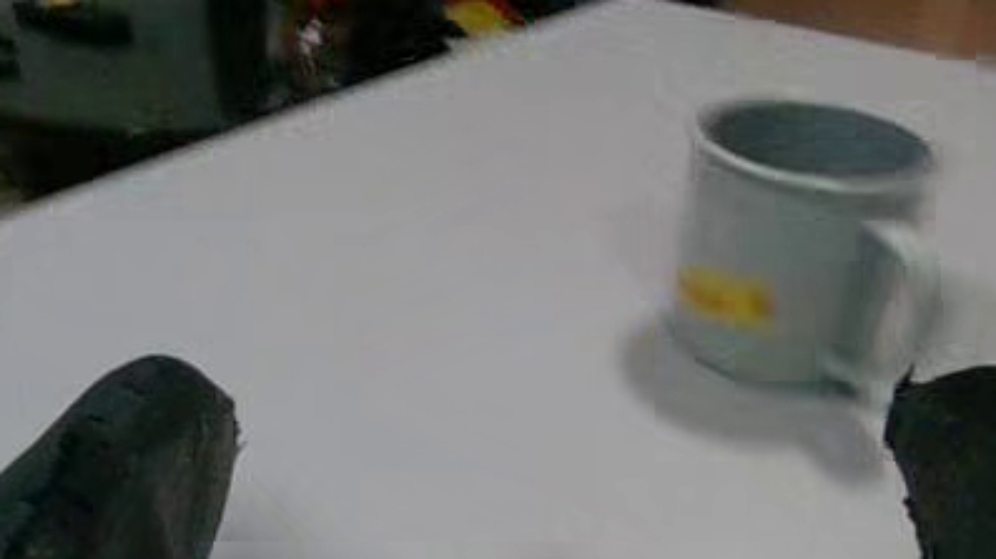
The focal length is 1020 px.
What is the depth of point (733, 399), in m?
0.33
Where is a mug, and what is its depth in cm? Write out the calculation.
Location: (804, 254)
Edge pixels: (683, 233), (928, 257)
Size in the image = √((928 − 683)² + (257 − 233)²) = 246 px
Actual size ≈ 7.3 cm
Distance = focal length × actual size ÷ size in the image = 1020 × 7.3 ÷ 246 = 30.3 cm
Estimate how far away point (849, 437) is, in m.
0.31
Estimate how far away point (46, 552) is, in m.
0.07
